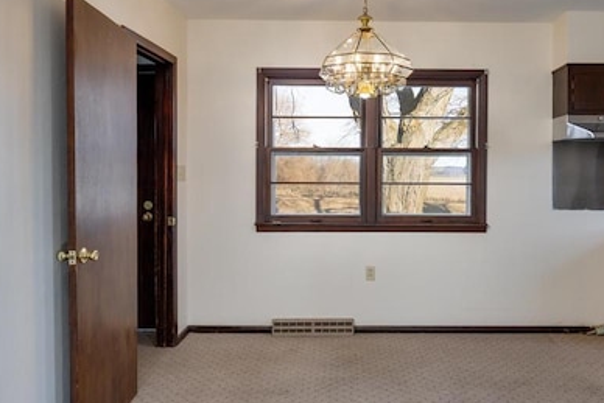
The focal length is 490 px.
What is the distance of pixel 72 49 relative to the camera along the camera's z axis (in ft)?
7.26

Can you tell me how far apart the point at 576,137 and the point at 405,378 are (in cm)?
217

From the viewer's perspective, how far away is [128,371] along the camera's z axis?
2.93 m

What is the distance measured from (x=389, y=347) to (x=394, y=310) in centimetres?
39

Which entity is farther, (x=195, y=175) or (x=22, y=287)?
(x=195, y=175)

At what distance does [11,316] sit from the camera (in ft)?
7.04

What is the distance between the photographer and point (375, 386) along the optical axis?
3041 mm

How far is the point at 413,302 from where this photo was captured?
3981 mm

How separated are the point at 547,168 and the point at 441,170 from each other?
33.9 inches

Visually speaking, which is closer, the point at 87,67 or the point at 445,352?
the point at 87,67

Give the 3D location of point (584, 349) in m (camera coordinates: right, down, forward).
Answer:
(2.12, 1.11, 3.48)

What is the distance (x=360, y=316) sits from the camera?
13.2 feet

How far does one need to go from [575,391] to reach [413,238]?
5.15ft

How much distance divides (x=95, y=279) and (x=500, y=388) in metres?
2.38

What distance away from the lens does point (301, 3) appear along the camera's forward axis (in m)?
3.46

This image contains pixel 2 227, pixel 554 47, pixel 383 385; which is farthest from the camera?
pixel 554 47

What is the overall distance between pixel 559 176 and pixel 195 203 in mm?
2990

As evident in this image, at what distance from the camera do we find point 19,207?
2.16 metres

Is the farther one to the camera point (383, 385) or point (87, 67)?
point (383, 385)

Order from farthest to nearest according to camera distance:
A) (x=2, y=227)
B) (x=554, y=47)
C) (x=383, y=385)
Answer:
(x=554, y=47) > (x=383, y=385) > (x=2, y=227)

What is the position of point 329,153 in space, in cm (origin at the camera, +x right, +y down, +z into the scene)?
(24, -40, 402)

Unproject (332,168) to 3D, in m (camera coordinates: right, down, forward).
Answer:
(0.27, -0.28, 4.04)

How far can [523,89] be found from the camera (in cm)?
375
